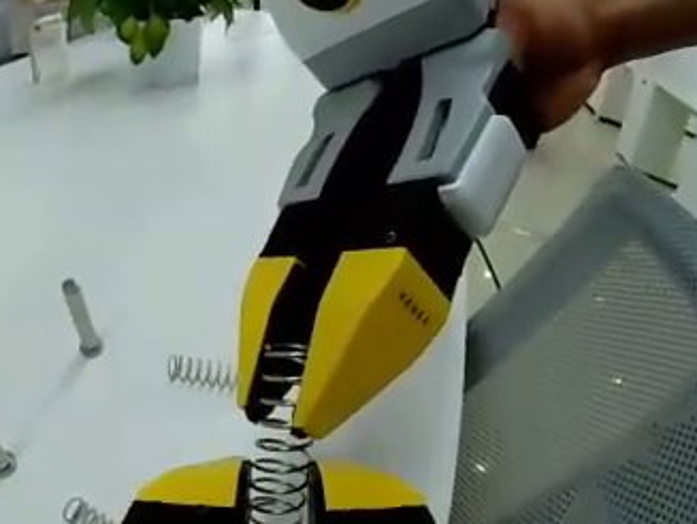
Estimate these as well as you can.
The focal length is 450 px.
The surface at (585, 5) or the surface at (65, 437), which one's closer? surface at (585, 5)
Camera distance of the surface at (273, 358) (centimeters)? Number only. 11.8
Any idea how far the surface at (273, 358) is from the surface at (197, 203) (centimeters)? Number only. 34.5
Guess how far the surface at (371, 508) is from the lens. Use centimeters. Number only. 8.0
